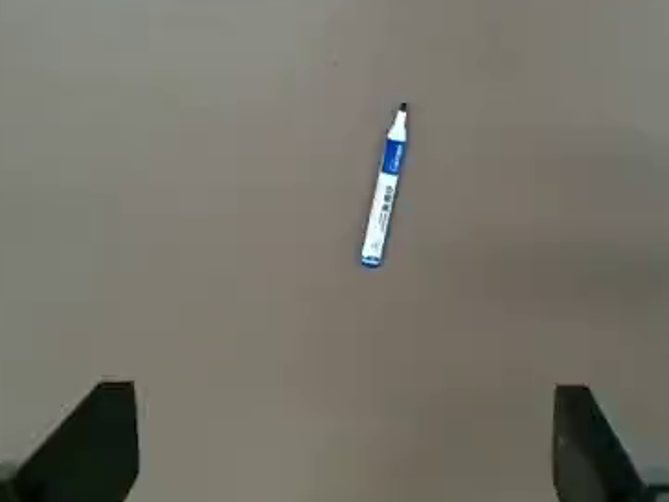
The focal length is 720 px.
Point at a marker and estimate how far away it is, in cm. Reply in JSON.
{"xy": [394, 144], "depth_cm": 57.3}
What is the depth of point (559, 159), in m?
0.580
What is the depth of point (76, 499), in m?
0.114
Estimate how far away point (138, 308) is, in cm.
60.7
